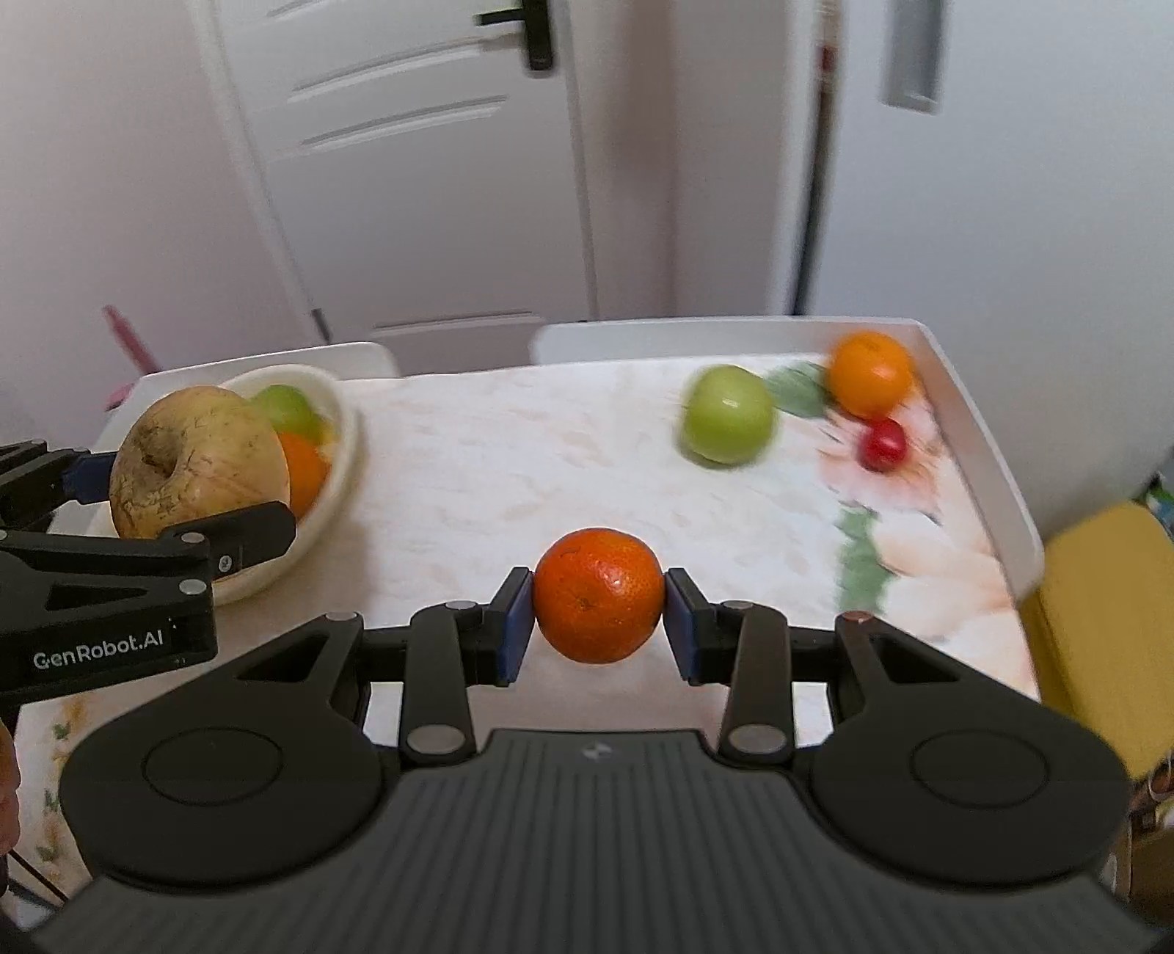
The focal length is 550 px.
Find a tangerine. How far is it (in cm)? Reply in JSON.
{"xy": [599, 595], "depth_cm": 12.4}
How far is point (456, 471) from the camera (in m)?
0.315
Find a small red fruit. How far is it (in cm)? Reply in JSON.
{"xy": [883, 445], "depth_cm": 28.0}
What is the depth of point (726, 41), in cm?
40.7
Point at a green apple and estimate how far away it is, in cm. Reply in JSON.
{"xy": [728, 415], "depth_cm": 27.7}
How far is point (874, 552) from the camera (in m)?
0.257
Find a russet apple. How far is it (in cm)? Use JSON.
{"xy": [195, 459], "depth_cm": 13.5}
